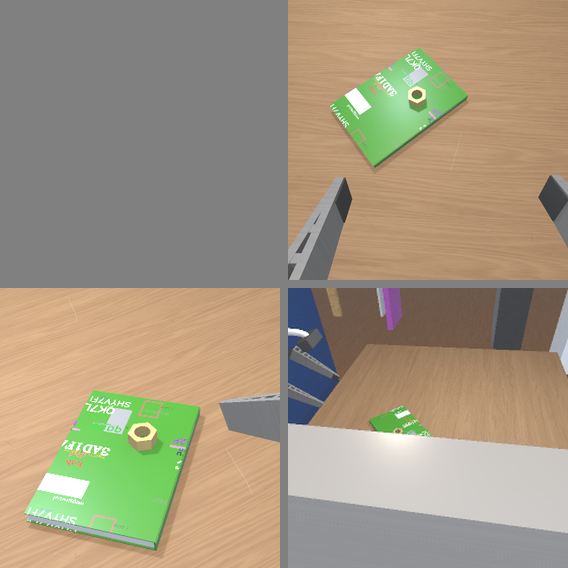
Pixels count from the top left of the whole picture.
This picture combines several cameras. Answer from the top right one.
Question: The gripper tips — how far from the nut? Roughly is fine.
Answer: 22cm.

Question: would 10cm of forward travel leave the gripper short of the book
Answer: Yes.

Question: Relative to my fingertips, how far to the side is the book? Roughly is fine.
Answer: Left by 6cm.

